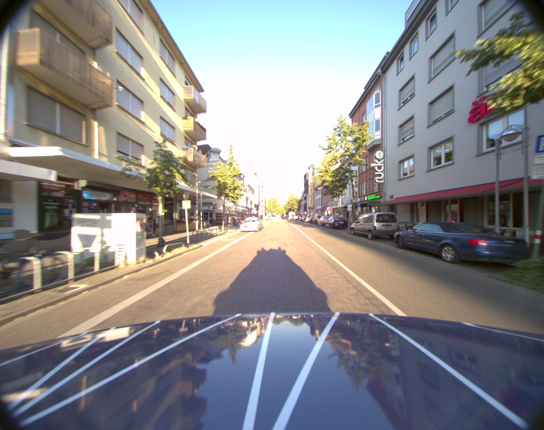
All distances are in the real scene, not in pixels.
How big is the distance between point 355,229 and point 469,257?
28.3ft

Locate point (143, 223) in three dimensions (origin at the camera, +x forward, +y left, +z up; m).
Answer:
(6.49, 4.40, -0.22)

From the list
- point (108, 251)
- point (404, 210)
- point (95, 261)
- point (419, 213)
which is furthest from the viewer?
point (404, 210)

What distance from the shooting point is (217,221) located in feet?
92.7

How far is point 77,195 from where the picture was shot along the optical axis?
9034 mm

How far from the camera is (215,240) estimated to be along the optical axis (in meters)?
13.5

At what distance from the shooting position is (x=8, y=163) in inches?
265

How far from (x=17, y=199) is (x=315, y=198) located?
56.2m

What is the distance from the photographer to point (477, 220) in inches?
391

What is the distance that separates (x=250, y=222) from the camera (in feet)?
66.8

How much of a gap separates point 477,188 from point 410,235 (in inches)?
212

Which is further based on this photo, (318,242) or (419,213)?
(419,213)

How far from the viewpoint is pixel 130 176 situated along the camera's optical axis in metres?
9.92

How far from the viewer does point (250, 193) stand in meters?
58.9

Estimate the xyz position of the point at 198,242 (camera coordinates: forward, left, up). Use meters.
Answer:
(12.14, 4.77, -1.62)

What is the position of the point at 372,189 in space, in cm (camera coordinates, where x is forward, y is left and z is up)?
(2136, -1115, 308)

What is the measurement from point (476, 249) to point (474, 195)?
15.1 ft

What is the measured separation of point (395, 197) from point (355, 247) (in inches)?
403

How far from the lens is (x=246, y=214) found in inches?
2163

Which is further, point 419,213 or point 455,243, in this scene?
point 419,213

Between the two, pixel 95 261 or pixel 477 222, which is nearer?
pixel 95 261

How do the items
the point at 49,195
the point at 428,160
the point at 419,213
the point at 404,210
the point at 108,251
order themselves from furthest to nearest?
the point at 404,210 → the point at 419,213 → the point at 428,160 → the point at 49,195 → the point at 108,251

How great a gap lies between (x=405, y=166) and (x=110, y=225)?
65.2 ft
